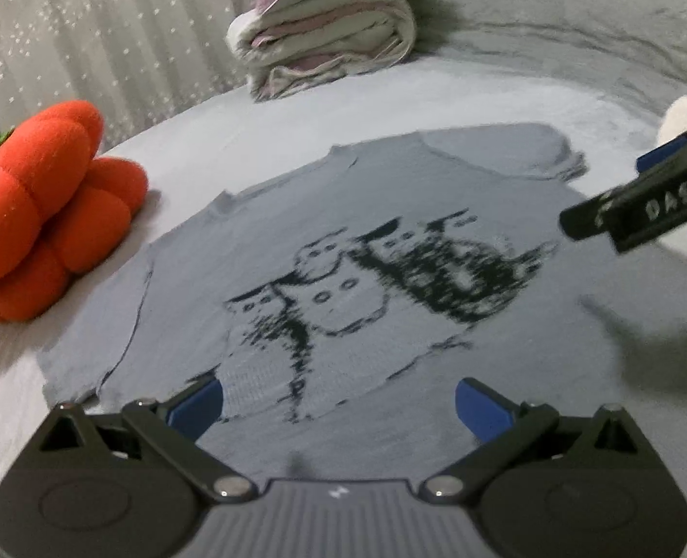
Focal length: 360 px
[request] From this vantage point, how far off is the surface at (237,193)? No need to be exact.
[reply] about 429 millimetres
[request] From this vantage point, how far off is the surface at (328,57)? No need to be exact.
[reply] about 817 millimetres
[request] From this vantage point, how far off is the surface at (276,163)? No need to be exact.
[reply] about 480 millimetres
